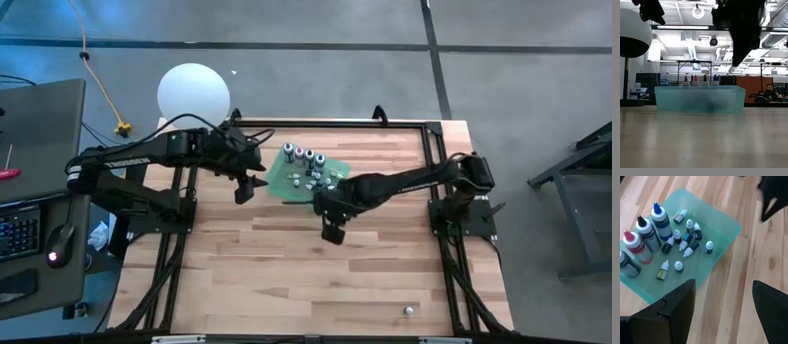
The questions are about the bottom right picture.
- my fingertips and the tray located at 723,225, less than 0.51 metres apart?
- Yep.
